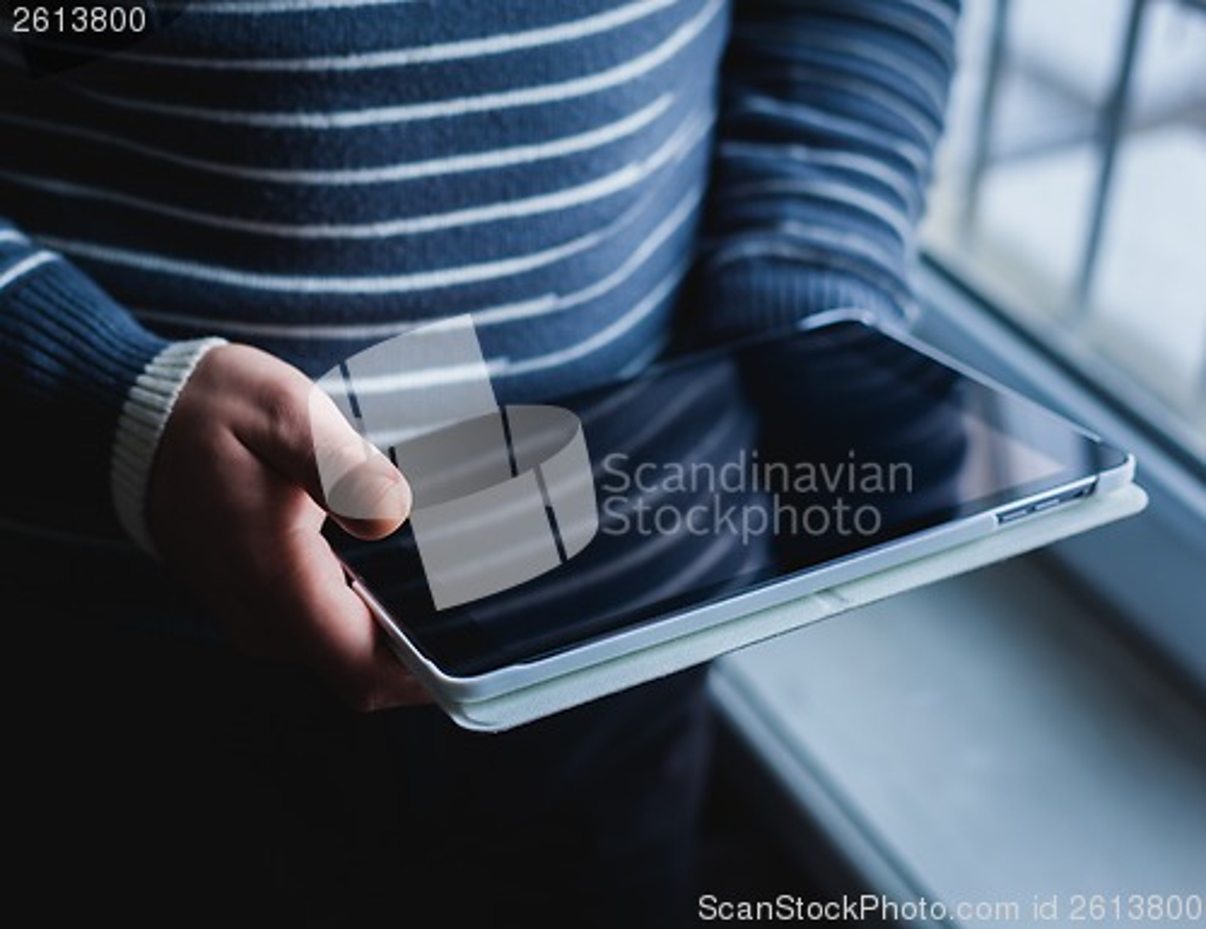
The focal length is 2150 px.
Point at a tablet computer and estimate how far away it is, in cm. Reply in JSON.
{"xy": [719, 510], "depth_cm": 66.7}
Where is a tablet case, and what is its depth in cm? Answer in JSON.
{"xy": [789, 614], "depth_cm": 60.3}
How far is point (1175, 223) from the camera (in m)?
0.960
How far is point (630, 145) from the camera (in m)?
0.707
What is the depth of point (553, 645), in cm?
59.1
